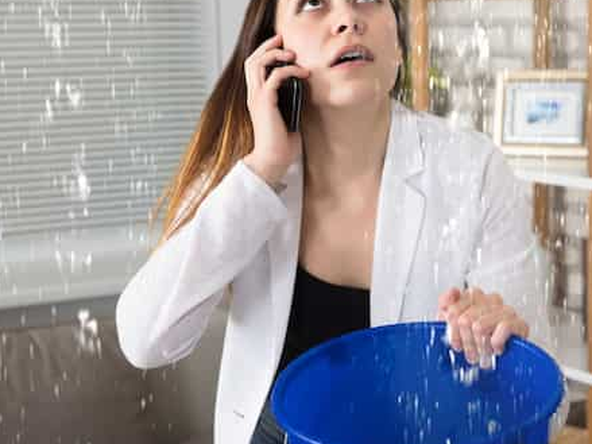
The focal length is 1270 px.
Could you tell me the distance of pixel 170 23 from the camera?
3.24 metres

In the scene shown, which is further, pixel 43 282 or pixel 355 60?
pixel 43 282

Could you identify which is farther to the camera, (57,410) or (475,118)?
(475,118)

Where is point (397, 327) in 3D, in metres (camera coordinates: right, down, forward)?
(0.11, 0.12, 1.43)

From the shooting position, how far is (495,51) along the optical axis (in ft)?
10.3

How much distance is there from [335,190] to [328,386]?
0.33 meters

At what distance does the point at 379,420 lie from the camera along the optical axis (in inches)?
61.8

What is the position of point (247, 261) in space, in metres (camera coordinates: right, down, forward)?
(-0.06, 0.05, 1.57)

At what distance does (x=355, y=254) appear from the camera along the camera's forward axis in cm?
166

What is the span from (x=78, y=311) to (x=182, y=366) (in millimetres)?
315

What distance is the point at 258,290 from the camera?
5.38 feet

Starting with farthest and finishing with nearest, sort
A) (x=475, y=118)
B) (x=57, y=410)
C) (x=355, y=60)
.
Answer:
(x=475, y=118)
(x=57, y=410)
(x=355, y=60)

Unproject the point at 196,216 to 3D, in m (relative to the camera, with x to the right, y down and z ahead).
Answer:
(-0.12, -0.01, 1.57)

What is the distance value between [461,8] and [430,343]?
1919 millimetres

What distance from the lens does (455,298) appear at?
4.32 ft

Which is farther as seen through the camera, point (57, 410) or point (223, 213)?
point (57, 410)

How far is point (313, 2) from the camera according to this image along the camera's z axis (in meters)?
1.67

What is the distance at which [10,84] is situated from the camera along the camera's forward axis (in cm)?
301

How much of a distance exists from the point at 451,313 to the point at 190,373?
173 centimetres

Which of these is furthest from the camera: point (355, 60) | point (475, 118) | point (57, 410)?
point (475, 118)

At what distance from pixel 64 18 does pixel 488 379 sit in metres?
1.95

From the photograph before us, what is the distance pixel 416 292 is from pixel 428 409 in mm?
145

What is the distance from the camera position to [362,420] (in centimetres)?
156
